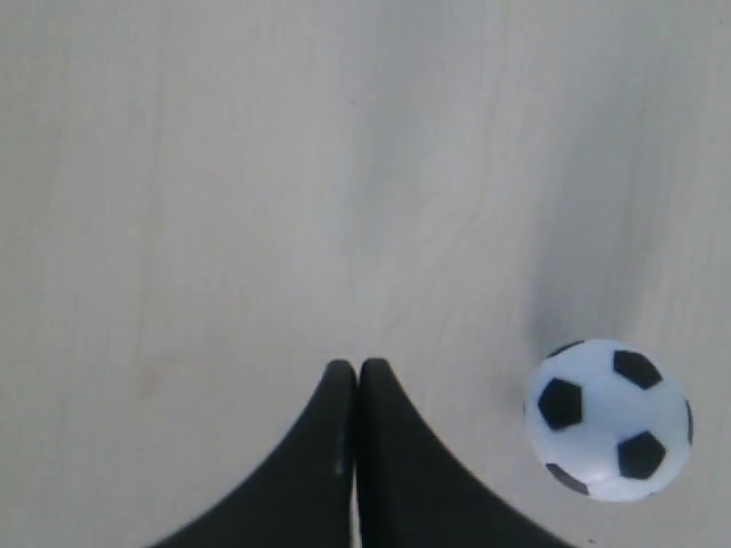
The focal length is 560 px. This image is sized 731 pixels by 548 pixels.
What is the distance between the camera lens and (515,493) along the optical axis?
146mm

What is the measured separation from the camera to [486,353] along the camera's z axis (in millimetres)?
142

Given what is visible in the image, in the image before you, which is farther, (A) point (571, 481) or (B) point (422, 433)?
(A) point (571, 481)

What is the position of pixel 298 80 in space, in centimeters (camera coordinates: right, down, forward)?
(-1.5, -4.0, 13.1)

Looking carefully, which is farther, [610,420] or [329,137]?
[329,137]

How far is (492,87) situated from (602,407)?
7.7 cm

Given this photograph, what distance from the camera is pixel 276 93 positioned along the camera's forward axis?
0.131 meters

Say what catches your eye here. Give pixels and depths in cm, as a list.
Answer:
- soccer ball [608, 419]: 10.9 cm

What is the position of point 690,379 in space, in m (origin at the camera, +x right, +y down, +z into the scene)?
(0.087, 0.034, 0.152)

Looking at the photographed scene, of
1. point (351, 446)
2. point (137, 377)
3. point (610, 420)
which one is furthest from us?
point (137, 377)

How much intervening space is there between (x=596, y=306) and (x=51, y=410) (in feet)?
0.436

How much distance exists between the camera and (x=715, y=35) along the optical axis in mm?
147

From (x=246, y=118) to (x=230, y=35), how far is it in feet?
0.060

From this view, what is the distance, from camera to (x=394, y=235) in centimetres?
13.7

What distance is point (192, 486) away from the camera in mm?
133

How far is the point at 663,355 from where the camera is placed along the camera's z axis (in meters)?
0.150

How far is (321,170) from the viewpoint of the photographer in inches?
5.25

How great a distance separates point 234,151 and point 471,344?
0.244ft
